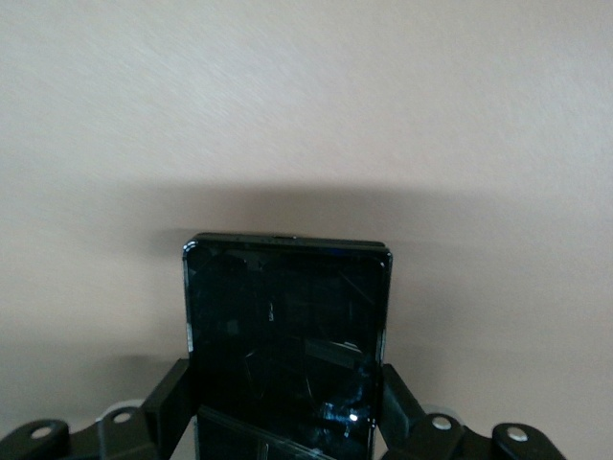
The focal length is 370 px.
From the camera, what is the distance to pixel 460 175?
5.94 inches

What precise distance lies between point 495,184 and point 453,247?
3.1cm

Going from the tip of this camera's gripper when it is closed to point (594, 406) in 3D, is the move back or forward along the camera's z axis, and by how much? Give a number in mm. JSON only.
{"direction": "forward", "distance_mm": 22}

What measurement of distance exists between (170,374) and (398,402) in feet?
0.273

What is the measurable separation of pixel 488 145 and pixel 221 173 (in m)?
0.107

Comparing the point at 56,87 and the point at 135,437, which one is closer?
the point at 135,437

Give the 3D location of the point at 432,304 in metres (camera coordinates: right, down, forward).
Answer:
(0.054, 0.031, 0.163)

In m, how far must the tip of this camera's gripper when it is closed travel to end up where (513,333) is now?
0.107

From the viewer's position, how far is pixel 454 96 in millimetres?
143

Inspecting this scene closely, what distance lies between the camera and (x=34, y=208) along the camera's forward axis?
137 millimetres

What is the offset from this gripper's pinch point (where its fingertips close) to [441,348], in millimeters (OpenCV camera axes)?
(70, -10, 4)

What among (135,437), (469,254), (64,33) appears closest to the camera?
(135,437)

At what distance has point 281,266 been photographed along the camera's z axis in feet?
0.407

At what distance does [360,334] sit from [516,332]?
92 millimetres

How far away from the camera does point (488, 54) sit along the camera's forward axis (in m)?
0.141

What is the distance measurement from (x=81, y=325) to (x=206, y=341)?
0.057 meters

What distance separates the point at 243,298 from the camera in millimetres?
128

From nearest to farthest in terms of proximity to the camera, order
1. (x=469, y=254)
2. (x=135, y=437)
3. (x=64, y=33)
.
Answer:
(x=135, y=437), (x=64, y=33), (x=469, y=254)

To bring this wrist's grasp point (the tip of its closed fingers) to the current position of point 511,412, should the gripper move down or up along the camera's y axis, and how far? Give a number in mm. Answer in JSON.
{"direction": "down", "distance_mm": 26}

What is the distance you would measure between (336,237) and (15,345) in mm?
137

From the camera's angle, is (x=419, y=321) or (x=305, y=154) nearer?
(x=305, y=154)

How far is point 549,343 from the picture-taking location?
6.87 inches

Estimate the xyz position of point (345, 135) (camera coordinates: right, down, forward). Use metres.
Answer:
(0.014, -0.038, 0.143)

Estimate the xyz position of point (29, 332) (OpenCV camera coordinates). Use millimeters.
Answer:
(-112, 39, 148)

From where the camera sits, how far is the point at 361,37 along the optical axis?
0.135 m

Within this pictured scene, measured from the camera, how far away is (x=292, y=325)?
0.419 feet

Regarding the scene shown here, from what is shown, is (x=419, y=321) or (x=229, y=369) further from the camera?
(x=419, y=321)
